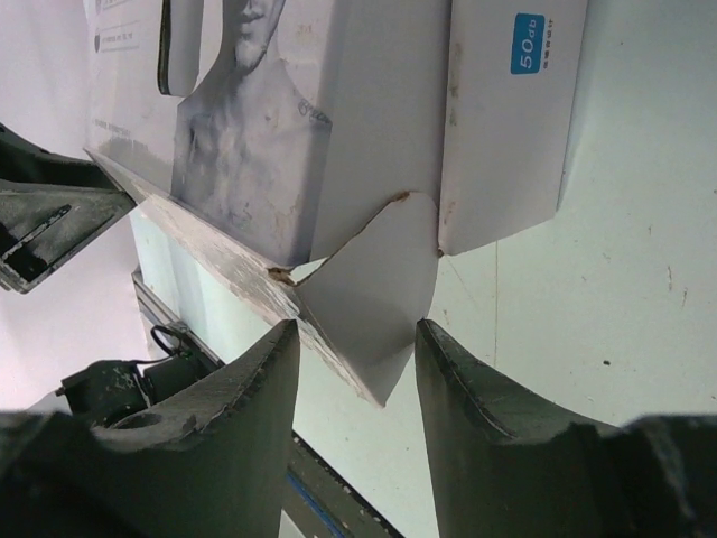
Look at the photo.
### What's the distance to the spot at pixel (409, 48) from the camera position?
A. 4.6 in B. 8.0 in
A

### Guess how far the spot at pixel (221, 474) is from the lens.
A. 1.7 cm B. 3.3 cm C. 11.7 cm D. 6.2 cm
D

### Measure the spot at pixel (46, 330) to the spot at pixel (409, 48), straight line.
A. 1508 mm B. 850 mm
B

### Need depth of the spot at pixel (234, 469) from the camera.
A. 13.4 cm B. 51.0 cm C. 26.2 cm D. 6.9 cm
D

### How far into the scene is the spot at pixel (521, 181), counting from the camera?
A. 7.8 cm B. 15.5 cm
B

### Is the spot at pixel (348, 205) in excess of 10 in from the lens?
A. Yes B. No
B

